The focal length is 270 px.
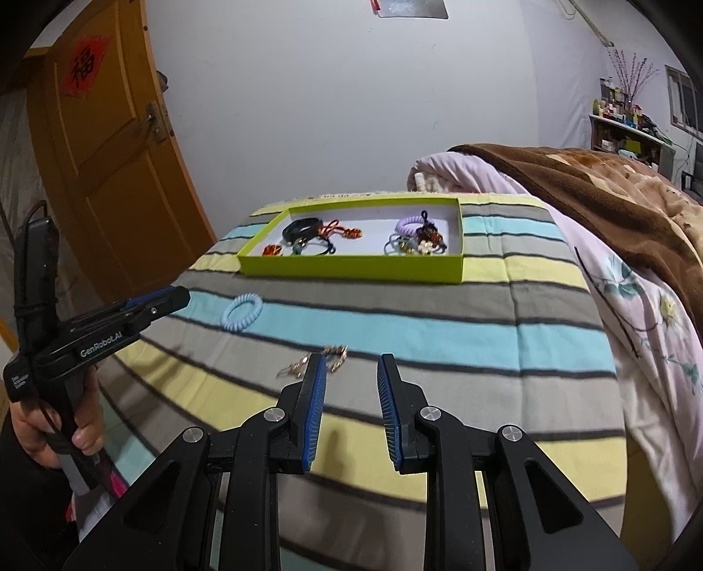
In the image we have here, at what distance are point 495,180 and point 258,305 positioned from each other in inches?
20.99

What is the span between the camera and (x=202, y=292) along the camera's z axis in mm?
343

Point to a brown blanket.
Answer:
[589,186]

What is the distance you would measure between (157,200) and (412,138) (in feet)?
4.124

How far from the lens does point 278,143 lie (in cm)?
114.1

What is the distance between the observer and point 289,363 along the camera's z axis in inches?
8.82

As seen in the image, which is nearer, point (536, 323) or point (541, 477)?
point (541, 477)

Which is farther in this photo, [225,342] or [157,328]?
[157,328]

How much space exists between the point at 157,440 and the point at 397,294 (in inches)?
10.74

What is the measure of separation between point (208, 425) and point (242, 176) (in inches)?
52.21

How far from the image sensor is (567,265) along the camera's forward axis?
232 millimetres

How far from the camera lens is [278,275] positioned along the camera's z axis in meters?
0.329

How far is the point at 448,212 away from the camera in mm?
351

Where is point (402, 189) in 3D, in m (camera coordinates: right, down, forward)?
(0.289, -0.573, 1.376)

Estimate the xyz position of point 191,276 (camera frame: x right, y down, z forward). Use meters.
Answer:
(-0.262, -0.032, 0.395)

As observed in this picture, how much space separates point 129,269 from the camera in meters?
1.105

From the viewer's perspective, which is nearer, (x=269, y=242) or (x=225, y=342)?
(x=225, y=342)

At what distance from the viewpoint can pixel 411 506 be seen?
0.389 ft
